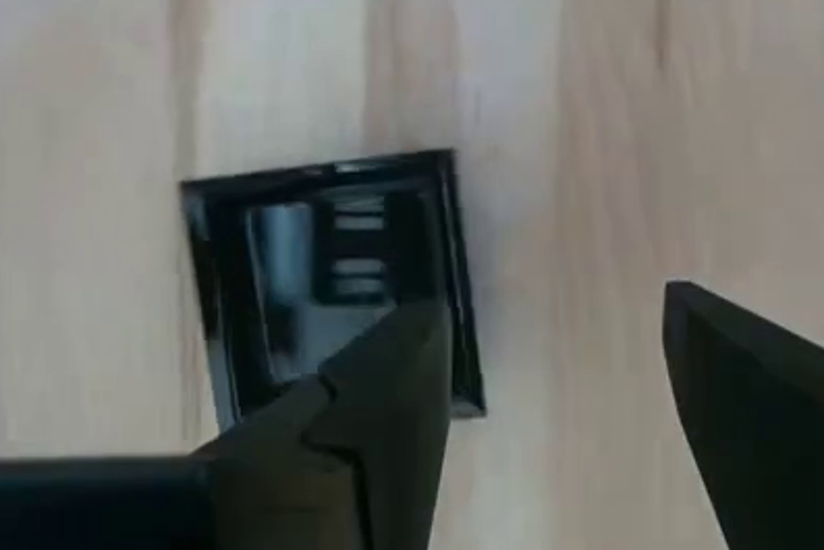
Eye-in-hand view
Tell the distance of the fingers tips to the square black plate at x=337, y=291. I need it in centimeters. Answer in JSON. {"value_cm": 7.1}
